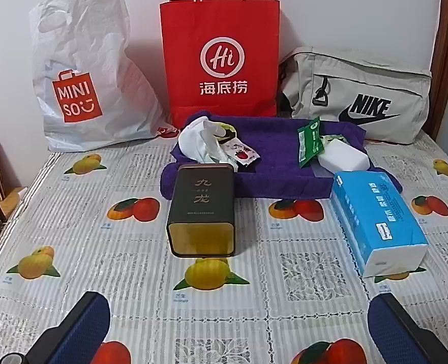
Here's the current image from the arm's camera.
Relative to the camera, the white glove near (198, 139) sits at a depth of 51 cm.
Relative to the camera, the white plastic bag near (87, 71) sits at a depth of 49 cm.
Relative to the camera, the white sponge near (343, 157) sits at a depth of 49 cm.
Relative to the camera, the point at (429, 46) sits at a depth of 68 cm.
